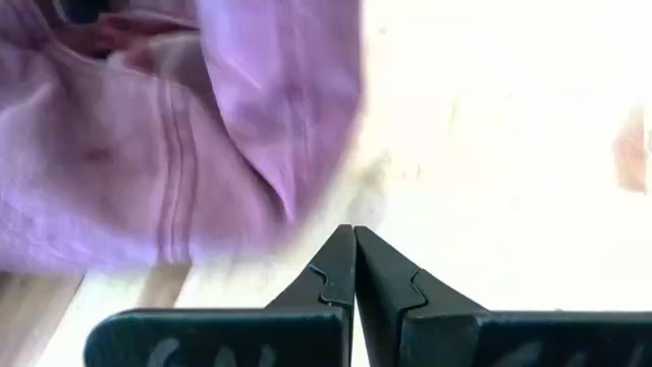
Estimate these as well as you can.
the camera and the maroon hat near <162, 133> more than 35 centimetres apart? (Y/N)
N.
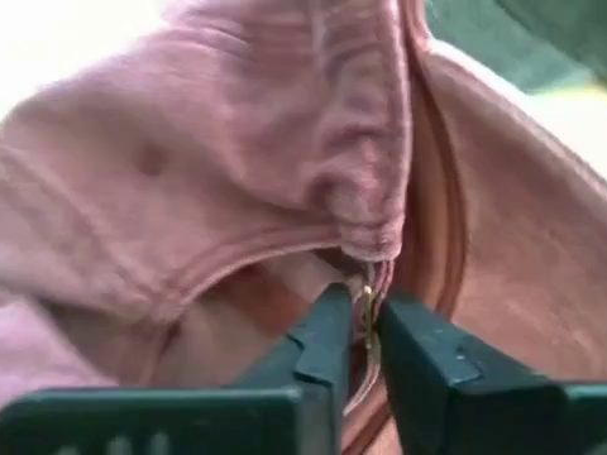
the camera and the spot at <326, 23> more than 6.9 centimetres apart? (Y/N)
Y.
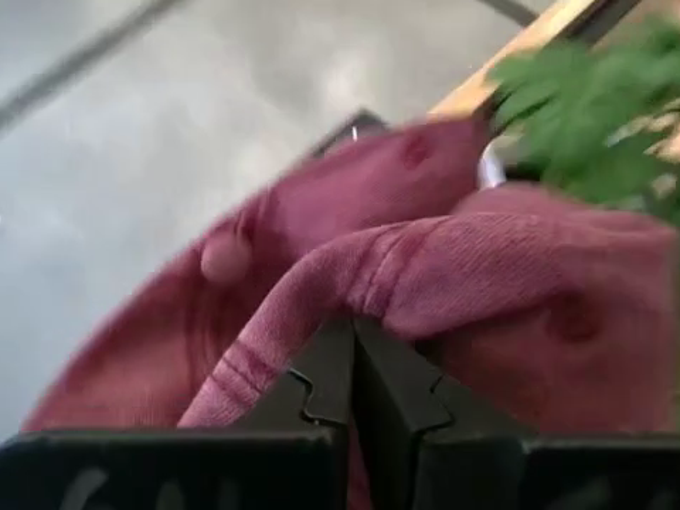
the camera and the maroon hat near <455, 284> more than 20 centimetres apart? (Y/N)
N.
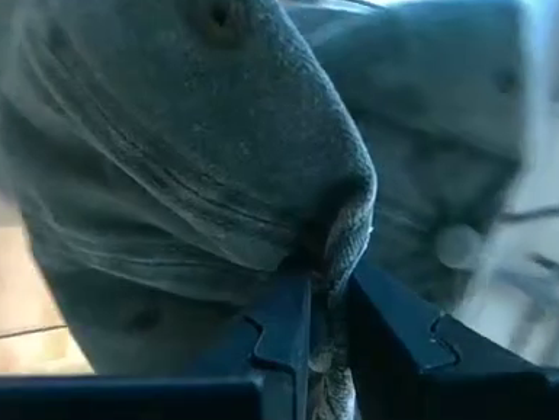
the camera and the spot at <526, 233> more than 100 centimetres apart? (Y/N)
Y.
